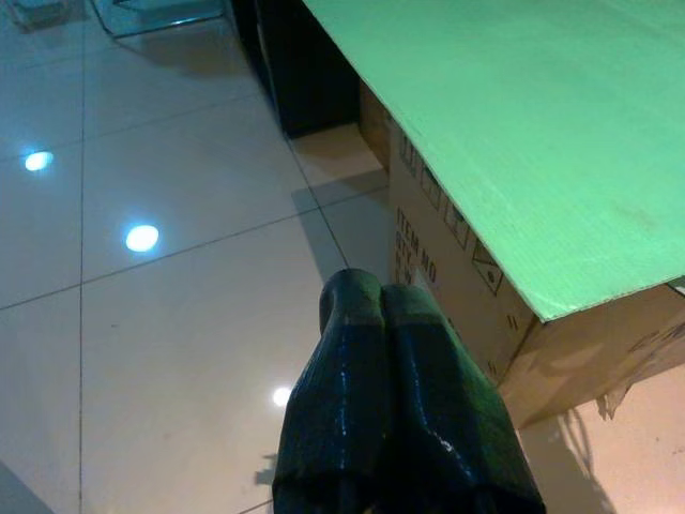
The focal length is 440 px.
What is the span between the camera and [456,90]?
320 mm

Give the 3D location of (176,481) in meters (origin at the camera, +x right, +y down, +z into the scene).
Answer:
(-0.273, 0.356, 0.693)

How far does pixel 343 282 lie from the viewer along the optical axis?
0.092 metres

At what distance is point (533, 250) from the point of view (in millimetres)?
223

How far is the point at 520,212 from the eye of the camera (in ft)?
0.789

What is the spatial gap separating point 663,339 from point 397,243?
36.6 cm

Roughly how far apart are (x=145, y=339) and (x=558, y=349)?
723 mm

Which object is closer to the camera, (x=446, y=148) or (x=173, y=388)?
(x=446, y=148)

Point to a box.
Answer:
[450,278]

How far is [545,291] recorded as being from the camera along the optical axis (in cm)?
20.7

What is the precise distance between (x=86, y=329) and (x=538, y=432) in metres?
0.859

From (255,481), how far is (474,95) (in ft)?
2.129

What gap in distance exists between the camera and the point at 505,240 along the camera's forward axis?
22.8 centimetres

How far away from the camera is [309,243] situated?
3.151 ft

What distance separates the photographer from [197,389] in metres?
0.778

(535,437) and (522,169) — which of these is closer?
(522,169)

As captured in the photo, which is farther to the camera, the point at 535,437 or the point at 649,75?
the point at 535,437

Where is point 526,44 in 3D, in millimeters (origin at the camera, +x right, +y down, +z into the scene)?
(149, -178, 359)
